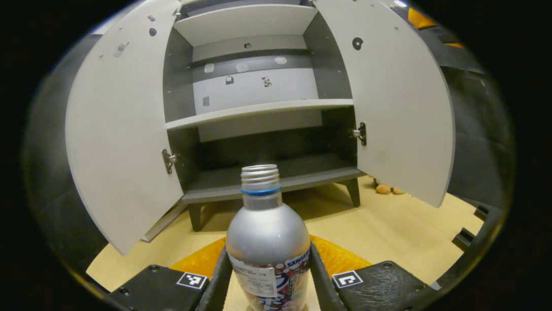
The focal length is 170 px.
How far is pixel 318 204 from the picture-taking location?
17.02 inches

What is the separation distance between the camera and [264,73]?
21.63 inches

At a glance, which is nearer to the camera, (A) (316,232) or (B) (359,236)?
(B) (359,236)

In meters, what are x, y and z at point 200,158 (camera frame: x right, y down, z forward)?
(-0.264, 0.010, 0.527)

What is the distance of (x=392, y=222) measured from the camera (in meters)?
0.282

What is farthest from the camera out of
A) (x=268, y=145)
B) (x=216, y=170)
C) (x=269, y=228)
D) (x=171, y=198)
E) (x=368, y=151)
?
(x=268, y=145)

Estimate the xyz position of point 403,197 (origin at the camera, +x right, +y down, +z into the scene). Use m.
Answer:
(0.388, 0.136, 0.362)

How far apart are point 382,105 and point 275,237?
304 mm

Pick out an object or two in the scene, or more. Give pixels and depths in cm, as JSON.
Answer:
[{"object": "bottle", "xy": [268, 254], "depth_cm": 7.4}, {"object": "wooden tabletop", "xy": [393, 228], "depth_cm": 26.1}, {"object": "cabinet", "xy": [256, 81], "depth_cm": 55.5}]

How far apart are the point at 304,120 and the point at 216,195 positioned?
41.8 centimetres

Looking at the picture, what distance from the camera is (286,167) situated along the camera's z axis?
442 millimetres

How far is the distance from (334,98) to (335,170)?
0.268 m

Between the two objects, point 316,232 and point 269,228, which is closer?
point 269,228

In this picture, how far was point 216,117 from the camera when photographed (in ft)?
1.005

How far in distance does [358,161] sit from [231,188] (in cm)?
30.8

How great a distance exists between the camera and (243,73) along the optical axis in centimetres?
53.9

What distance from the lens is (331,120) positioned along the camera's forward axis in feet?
1.607

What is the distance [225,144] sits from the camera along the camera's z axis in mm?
558
